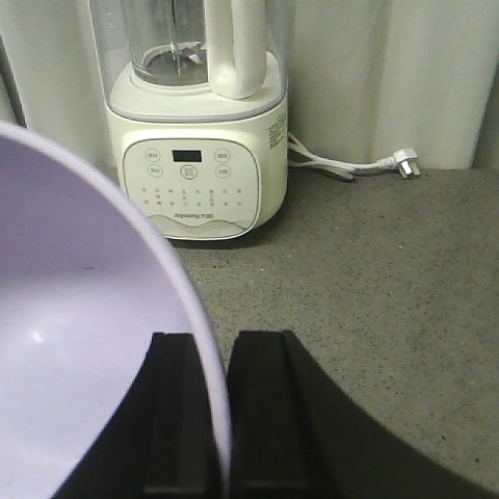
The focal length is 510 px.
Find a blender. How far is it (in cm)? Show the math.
Pixel: (195, 109)
Edge pixels: (108, 120), (286, 120)
Size in the image = 286 - 108 = 178 px
Physical size: about 18.9 cm
Distance = focal length * physical size / size in the image = 510 * 18.9 / 178 = 54.2 cm
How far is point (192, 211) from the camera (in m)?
0.571
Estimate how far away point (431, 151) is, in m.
0.701
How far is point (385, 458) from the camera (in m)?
0.070
